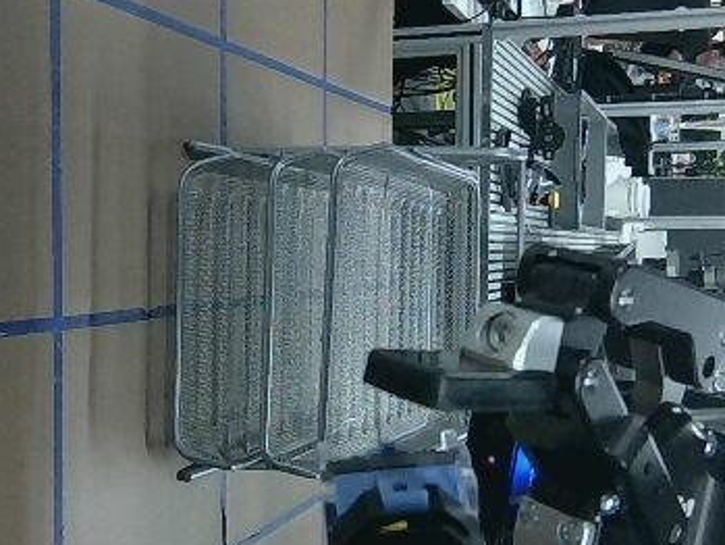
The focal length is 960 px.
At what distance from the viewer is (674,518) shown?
22.7 centimetres

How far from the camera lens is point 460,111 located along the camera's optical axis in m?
1.960

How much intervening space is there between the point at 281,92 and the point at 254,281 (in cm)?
28.3

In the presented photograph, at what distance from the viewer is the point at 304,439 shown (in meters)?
0.780

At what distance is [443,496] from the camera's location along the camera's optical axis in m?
0.184

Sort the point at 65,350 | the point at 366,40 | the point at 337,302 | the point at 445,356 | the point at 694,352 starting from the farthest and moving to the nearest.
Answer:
1. the point at 366,40
2. the point at 337,302
3. the point at 65,350
4. the point at 694,352
5. the point at 445,356

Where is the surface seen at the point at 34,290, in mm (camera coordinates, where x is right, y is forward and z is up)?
(-222, 651, -12)

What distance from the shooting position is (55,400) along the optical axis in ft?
2.205

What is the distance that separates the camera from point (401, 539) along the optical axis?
0.554ft

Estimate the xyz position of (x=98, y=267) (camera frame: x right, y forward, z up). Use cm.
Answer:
(-19.6, 71.5, 0.4)

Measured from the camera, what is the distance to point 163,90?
0.793 metres

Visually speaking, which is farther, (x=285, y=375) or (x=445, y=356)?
(x=285, y=375)

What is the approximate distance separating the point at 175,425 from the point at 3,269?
224 millimetres

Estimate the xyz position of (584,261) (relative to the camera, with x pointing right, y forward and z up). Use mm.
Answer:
(49, 211, 2)

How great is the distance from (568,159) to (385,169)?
171.1 cm

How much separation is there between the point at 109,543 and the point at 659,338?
60.1cm

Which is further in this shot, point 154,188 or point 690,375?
point 154,188

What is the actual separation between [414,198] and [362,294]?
14.3 centimetres

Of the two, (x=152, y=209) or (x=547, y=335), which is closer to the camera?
(x=547, y=335)

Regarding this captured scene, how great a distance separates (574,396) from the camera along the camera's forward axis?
203 mm

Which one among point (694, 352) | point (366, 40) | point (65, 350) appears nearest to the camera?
point (694, 352)

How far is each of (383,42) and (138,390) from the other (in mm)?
694

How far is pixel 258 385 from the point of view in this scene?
2.599 feet
